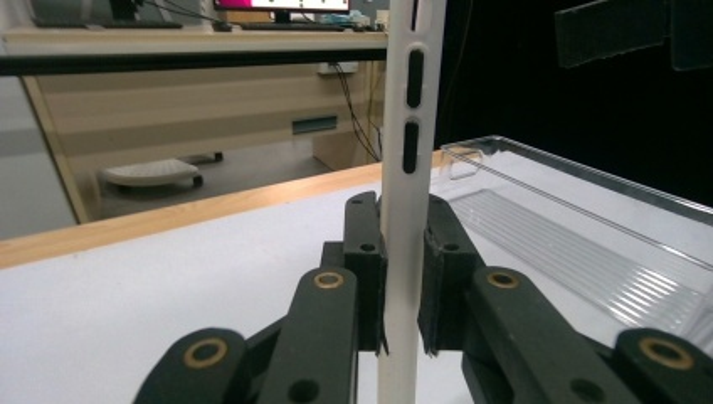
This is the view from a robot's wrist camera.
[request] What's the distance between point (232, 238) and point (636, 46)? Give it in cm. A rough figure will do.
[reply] Looks like 34 centimetres.
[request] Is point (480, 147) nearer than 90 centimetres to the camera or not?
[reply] Yes
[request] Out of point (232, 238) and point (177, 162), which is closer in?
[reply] I'd say point (232, 238).
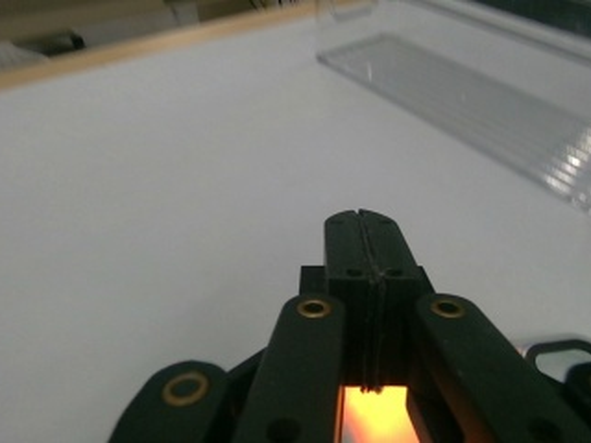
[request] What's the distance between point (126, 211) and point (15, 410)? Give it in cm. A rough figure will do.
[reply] Looks like 10 centimetres.
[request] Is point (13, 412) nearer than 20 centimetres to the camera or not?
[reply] Yes
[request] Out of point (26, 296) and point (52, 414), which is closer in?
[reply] I'd say point (52, 414).
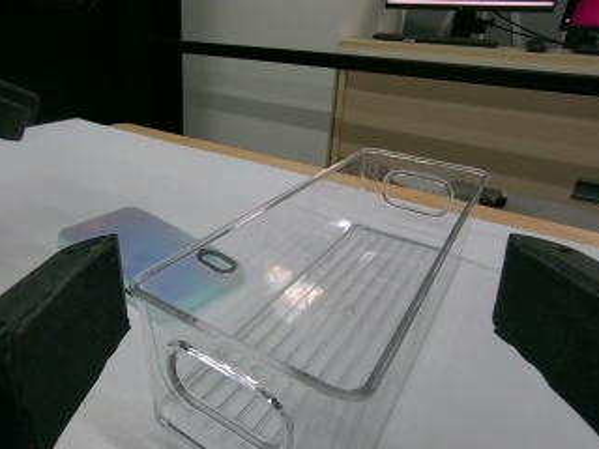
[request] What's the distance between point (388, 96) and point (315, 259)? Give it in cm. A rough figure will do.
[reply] Looks like 126 centimetres.
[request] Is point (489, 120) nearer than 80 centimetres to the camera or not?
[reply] No
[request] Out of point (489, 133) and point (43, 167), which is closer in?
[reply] I'd say point (43, 167).
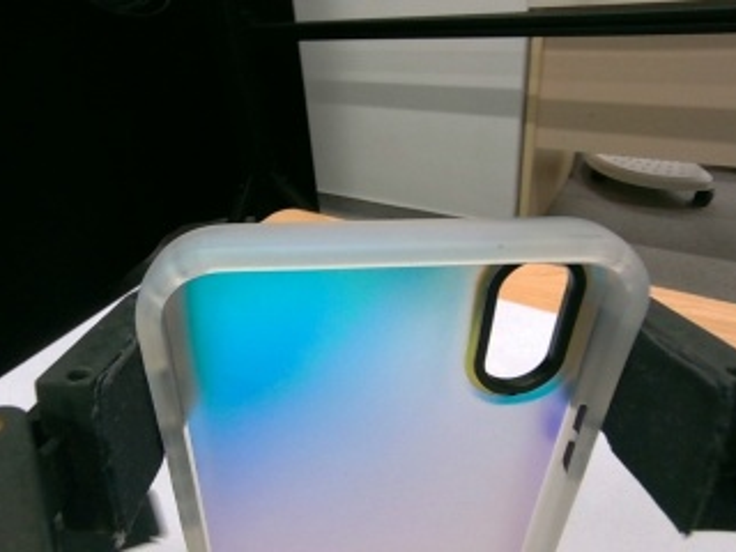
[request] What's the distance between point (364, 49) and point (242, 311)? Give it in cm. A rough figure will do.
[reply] Looks like 159 centimetres.
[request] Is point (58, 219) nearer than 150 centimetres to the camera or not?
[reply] Yes
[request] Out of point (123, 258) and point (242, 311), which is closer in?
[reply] I'd say point (242, 311).
